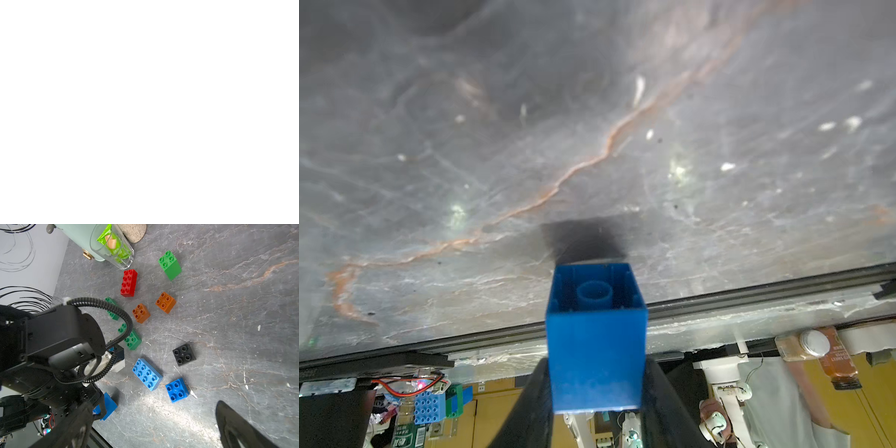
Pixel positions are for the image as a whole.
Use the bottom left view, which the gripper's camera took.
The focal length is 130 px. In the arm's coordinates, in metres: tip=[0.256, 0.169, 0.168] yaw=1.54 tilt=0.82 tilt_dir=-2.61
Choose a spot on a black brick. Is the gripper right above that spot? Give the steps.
Black brick: at (184, 355)
Where the gripper would land: (197, 381)
Offset right in the picture ≈ -0.017 m
Offset up in the picture ≈ 0.044 m
Picture right, in the arm's axes = (cos(yaw), sin(yaw)) = (cos(1.54), sin(1.54)) = (0.031, 1.000)
Picture up, in the arm's axes = (-sin(yaw), cos(yaw)) = (-1.000, 0.031)
Move = offset right × picture right + offset up × picture up = -0.017 × (0.031, 1.000) + 0.044 × (-1.000, 0.031) = (-0.045, -0.016) m
Goal = tip + move = (0.256, 0.169) + (-0.045, -0.016) = (0.211, 0.153) m
Length of the move = √((-0.045)² + (-0.016)²) = 0.048 m
Lined up (within 0.02 m)? 0.048 ≥ 0.02, so no
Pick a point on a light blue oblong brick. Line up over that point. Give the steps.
Light blue oblong brick: at (146, 374)
Where the gripper would land: (197, 381)
Offset right in the picture ≈ -0.096 m
Offset up in the picture ≈ 0.009 m
Picture right, in the arm's axes = (cos(yaw), sin(yaw)) = (cos(1.54), sin(1.54)) = (0.031, 1.000)
Picture up, in the arm's axes = (-sin(yaw), cos(yaw)) = (-1.000, 0.031)
Move = offset right × picture right + offset up × picture up = -0.096 × (0.031, 1.000) + 0.009 × (-1.000, 0.031) = (-0.012, -0.096) m
Goal = tip + move = (0.256, 0.169) + (-0.012, -0.096) = (0.244, 0.073) m
Length of the move = √((-0.012)² + (-0.096)²) = 0.097 m
Already lined up (within 0.02 m)? 0.097 ≥ 0.02, so no
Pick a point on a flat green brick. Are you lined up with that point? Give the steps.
Flat green brick: at (132, 340)
Where the gripper would land: (197, 381)
Offset right in the picture ≈ -0.139 m
Offset up in the picture ≈ 0.081 m
Picture right, in the arm's axes = (cos(yaw), sin(yaw)) = (cos(1.54), sin(1.54)) = (0.031, 1.000)
Picture up, in the arm's axes = (-sin(yaw), cos(yaw)) = (-1.000, 0.031)
Move = offset right × picture right + offset up × picture up = -0.139 × (0.031, 1.000) + 0.081 × (-1.000, 0.031) = (-0.085, -0.136) m
Goal = tip + move = (0.256, 0.169) + (-0.085, -0.136) = (0.171, 0.033) m
Length of the move = √((-0.085)² + (-0.136)²) = 0.160 m
Lined up (within 0.02 m)? 0.160 ≥ 0.02, so no
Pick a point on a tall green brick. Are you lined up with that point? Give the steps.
Tall green brick: at (169, 265)
Where the gripper would land: (197, 381)
Offset right in the picture ≈ -0.035 m
Offset up in the picture ≈ 0.213 m
Picture right, in the arm's axes = (cos(yaw), sin(yaw)) = (cos(1.54), sin(1.54)) = (0.031, 1.000)
Picture up, in the arm's axes = (-sin(yaw), cos(yaw)) = (-1.000, 0.031)
Move = offset right × picture right + offset up × picture up = -0.035 × (0.031, 1.000) + 0.213 × (-1.000, 0.031) = (-0.214, -0.028) m
Goal = tip + move = (0.256, 0.169) + (-0.214, -0.028) = (0.042, 0.141) m
Length of the move = √((-0.214)² + (-0.028)²) = 0.216 m
Lined up (within 0.02 m)? 0.216 ≥ 0.02, so no
